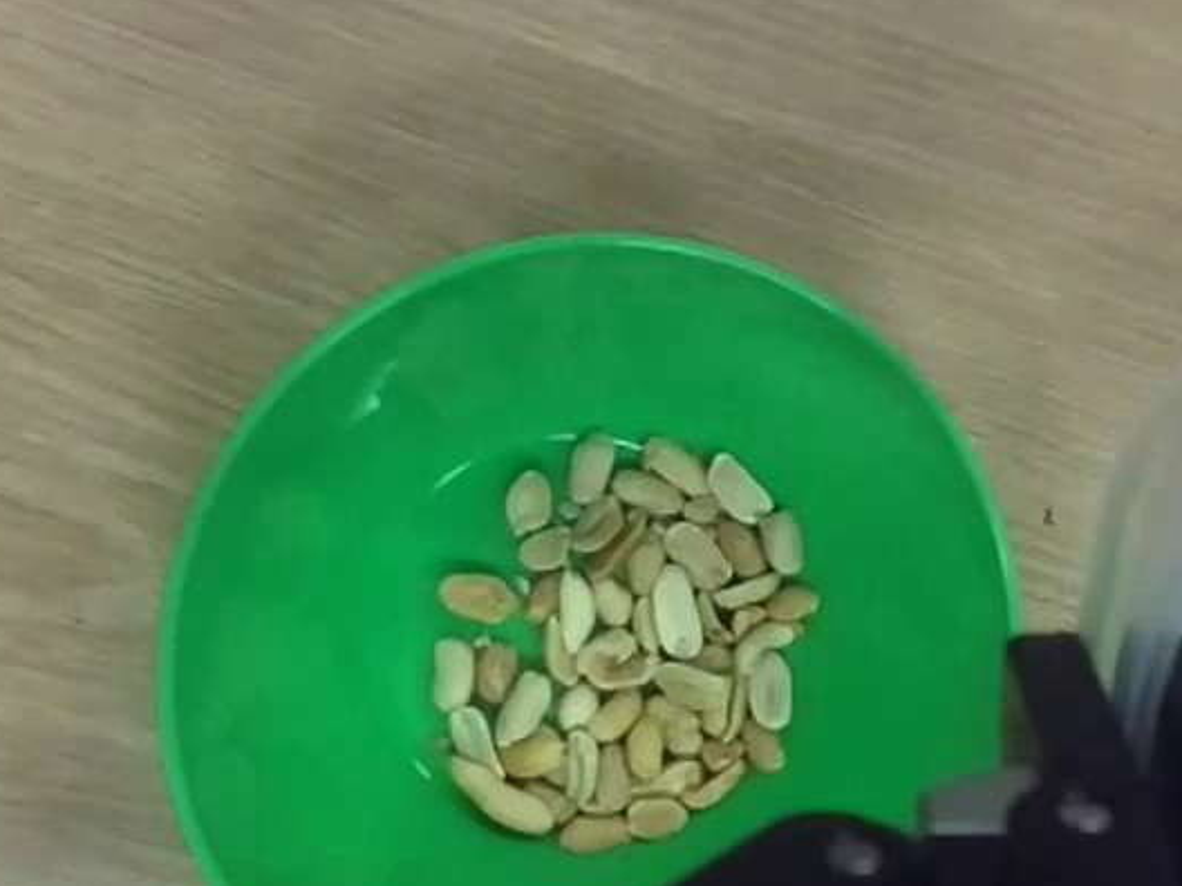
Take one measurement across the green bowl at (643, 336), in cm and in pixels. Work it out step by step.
Actual size ~ 15.8 cm
Edge pixels: (167, 771), (953, 423)
Apparent size = sqrt((953 - 167)**2 + (771 - 423)**2) = 860 px
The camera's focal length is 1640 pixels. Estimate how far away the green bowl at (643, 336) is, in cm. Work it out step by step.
Distance = focal length * actual size / apparent size = 1640 * 15.8 / 860 = 30.1 cm
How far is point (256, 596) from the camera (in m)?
0.283
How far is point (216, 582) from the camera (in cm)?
26.7
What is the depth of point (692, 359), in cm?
33.6
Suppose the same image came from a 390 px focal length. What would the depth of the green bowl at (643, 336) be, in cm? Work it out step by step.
Distance = focal length * actual size / apparent size = 390 * 15.8 / 860 = 7.2 cm
